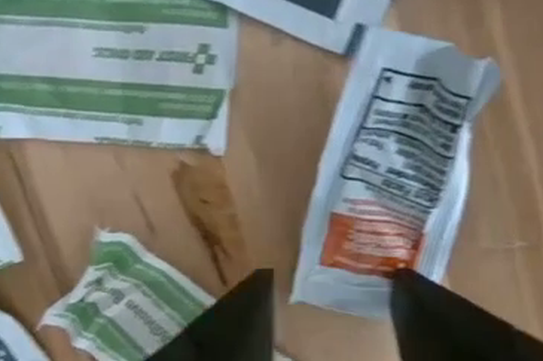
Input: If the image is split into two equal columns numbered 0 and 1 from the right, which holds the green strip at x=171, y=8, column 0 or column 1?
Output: Column 1.
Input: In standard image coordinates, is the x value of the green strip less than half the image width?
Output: Yes.
